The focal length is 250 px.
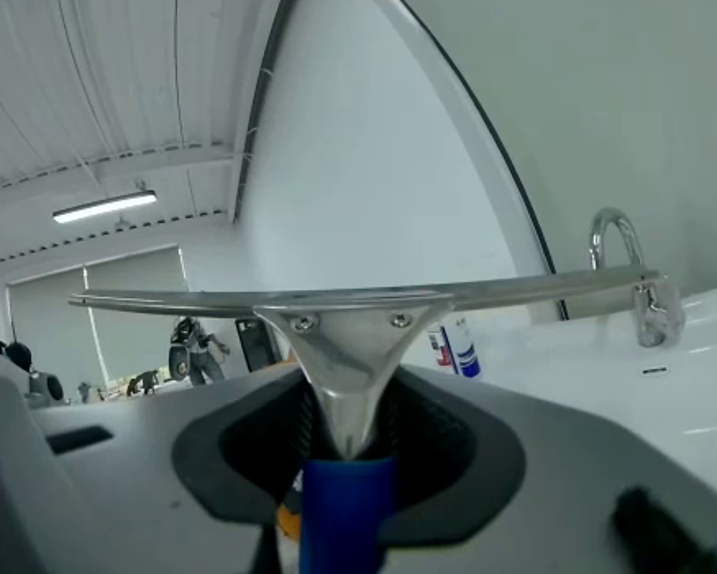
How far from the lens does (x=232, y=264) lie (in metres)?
3.855

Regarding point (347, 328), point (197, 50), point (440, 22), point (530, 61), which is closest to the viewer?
point (347, 328)

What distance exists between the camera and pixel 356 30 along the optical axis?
635 millimetres

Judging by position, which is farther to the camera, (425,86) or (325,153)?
(325,153)

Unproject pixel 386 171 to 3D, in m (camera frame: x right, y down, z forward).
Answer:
(0.101, -0.402, 0.798)

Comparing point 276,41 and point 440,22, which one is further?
point 276,41

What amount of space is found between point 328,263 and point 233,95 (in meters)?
1.761

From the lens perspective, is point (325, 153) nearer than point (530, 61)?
No

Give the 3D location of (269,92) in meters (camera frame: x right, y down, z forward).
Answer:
(-0.680, -1.457, 1.450)

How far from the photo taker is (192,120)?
1.663 m

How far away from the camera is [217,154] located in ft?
7.023

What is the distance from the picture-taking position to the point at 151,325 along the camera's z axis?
3297 mm

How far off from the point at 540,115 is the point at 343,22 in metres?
0.863

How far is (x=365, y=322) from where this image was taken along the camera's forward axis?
10.8 centimetres

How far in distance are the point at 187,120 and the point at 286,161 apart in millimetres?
1227

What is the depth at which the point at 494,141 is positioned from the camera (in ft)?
2.020

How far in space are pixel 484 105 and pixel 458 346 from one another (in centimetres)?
70.6

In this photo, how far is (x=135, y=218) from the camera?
2.859 m

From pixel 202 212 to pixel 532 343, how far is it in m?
4.511

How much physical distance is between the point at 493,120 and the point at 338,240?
85.4cm

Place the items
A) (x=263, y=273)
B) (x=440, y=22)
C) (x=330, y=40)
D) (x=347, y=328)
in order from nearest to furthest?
(x=347, y=328) < (x=440, y=22) < (x=330, y=40) < (x=263, y=273)

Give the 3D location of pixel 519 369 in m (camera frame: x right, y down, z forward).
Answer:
(0.346, 0.190, 0.487)

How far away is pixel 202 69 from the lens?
1.205 metres
